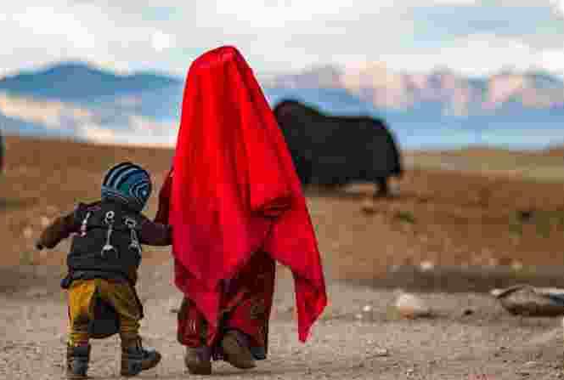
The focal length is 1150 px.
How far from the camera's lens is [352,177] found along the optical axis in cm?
2492

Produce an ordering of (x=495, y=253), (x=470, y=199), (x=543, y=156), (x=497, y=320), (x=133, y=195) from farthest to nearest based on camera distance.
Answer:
(x=543, y=156), (x=470, y=199), (x=495, y=253), (x=497, y=320), (x=133, y=195)

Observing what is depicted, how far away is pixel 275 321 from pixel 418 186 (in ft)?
55.7

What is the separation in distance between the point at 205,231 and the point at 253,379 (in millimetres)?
1082

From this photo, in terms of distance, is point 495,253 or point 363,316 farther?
point 495,253

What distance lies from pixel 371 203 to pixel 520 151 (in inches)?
1066

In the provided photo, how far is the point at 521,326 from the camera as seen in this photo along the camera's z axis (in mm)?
11770

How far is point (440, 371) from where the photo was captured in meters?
8.61

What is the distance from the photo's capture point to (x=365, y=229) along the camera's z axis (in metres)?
19.5

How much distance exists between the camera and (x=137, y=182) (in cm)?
784

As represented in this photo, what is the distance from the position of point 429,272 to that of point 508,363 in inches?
299

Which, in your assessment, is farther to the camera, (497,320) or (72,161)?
(72,161)

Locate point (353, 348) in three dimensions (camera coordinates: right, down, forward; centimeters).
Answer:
(62, 137, 1011)

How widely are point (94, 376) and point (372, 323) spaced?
14.3 ft

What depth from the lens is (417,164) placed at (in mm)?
41806

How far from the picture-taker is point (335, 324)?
11.9m

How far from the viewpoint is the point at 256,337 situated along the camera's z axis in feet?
27.2

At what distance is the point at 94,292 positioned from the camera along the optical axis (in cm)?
773

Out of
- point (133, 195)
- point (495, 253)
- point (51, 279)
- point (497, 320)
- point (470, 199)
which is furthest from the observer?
point (470, 199)

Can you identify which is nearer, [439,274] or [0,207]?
[439,274]

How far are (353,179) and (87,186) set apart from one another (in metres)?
5.72

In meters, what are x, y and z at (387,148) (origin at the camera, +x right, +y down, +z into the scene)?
(2.30, -0.91, 25.17)

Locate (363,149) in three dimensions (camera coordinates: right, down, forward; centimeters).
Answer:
(177, -88, 2498)
